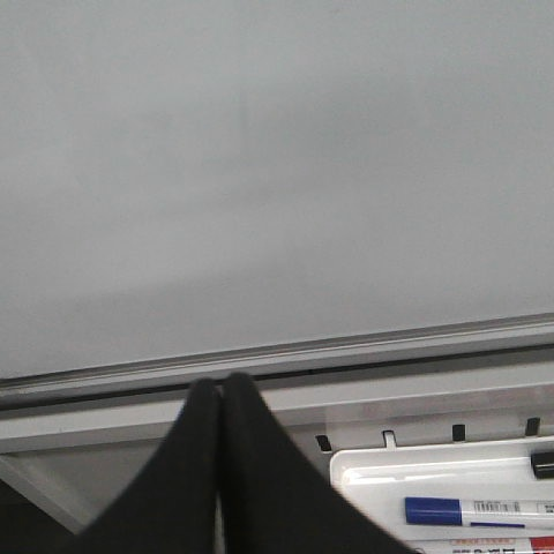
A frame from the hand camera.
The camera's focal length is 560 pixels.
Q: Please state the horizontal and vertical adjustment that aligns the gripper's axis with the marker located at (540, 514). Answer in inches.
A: 6.6 inches to the right, then 6.3 inches down
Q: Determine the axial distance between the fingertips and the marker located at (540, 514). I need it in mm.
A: 136 millimetres
